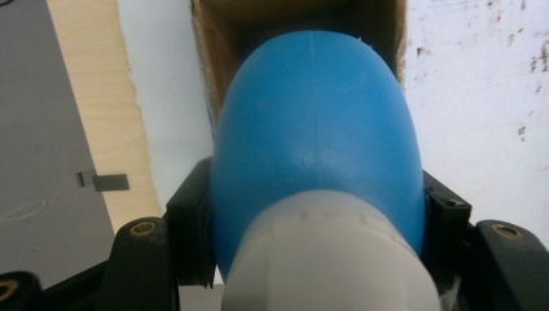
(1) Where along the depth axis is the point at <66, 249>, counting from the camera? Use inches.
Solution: 41.9
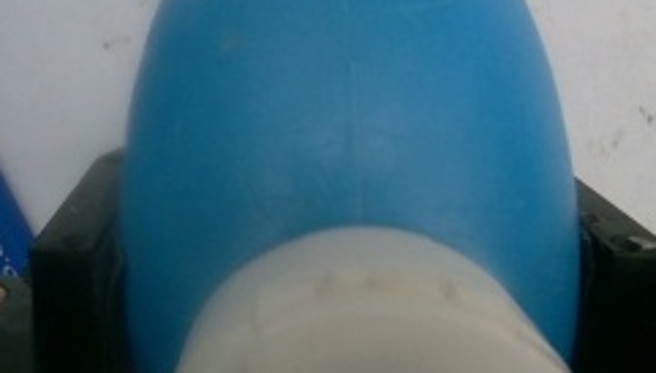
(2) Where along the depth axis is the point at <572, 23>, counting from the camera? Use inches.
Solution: 8.6
